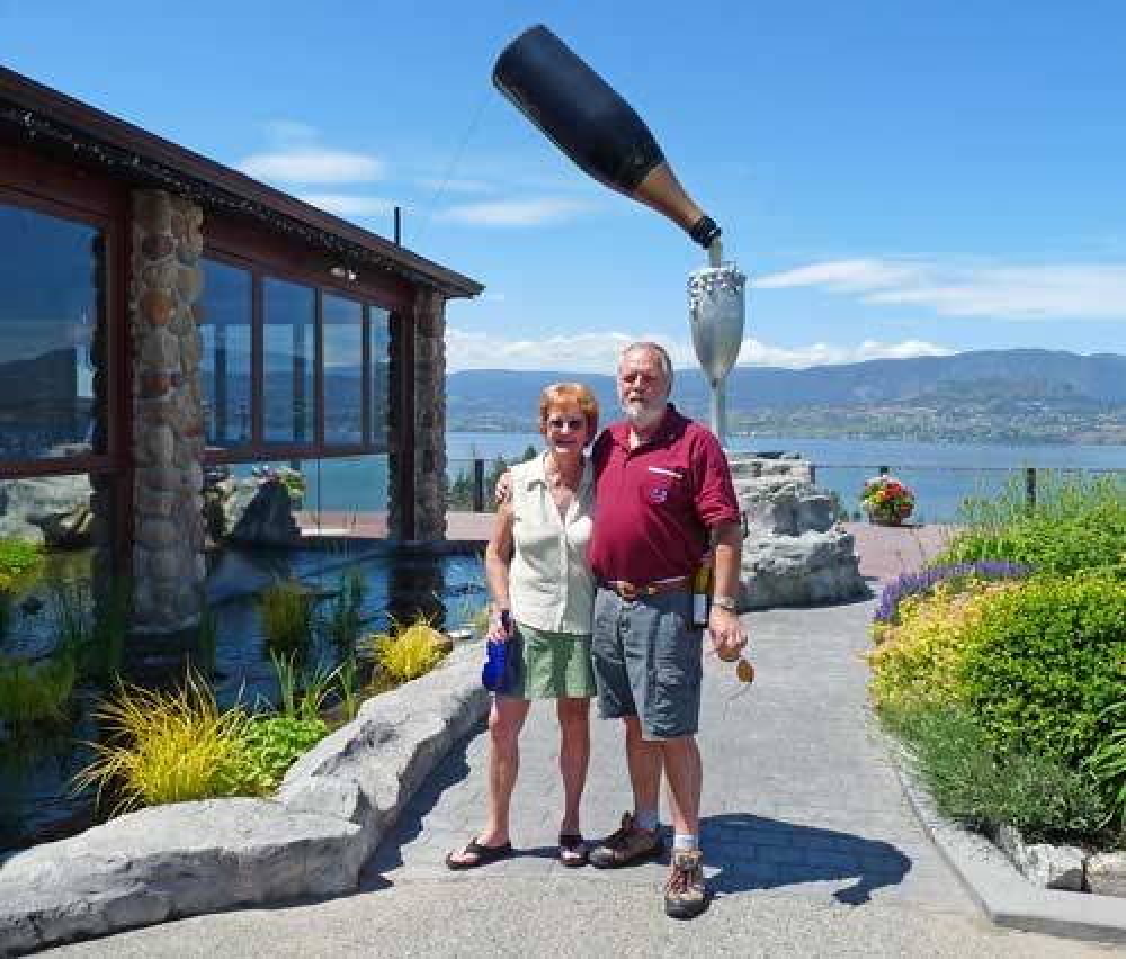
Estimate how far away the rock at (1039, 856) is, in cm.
334.8
